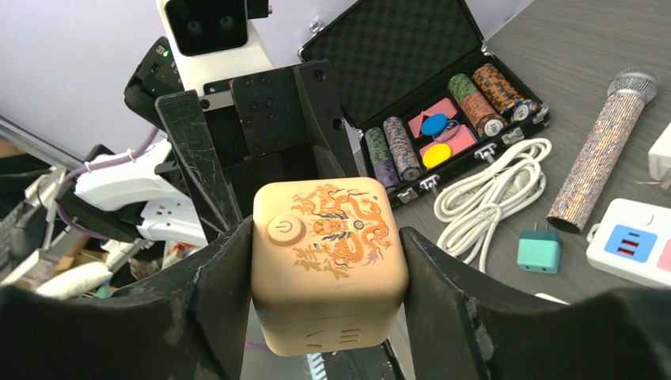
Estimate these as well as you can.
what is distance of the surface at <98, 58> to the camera Roughly 0.594 meters.
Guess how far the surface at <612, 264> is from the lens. Roughly 0.347 meters.
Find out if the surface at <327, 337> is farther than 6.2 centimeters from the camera Yes.
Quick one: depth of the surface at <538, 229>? Roughly 0.437 meters.
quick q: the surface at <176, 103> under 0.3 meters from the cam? Yes.
